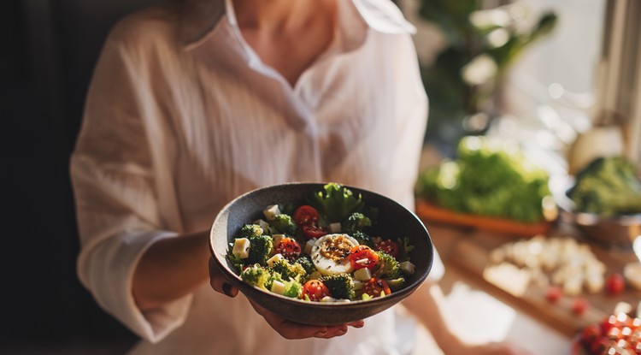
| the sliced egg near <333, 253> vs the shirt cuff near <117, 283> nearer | The sliced egg |
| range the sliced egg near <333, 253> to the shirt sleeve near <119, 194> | 0.35 m |
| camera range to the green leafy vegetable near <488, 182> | 1.74 m |
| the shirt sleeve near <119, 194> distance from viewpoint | 1.23 m |
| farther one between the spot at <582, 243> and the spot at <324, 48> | The spot at <582, 243> |
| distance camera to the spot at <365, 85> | 1.35 m |
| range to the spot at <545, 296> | 1.48 m |
